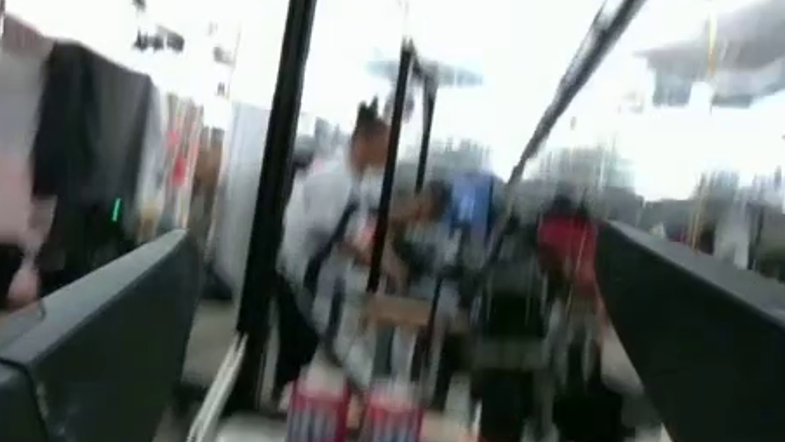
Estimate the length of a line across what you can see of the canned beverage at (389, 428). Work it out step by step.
Actual span ≈ 6.2 cm
Edge pixels: (361, 427), (420, 431)
Span in pixels = √((420 - 361)² + (431 - 427)²) = 59 px
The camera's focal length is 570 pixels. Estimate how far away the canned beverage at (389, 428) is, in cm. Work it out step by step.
Distance = focal length × actual span / span in pixels = 570 × 6.2 / 59 = 59.9 cm
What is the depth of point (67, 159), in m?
2.457
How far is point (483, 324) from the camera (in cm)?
61.2
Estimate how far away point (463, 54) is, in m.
3.241
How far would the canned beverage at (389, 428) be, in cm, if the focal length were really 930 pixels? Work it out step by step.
Distance = focal length × actual span / span in pixels = 930 × 6.2 / 59 = 97.7 cm
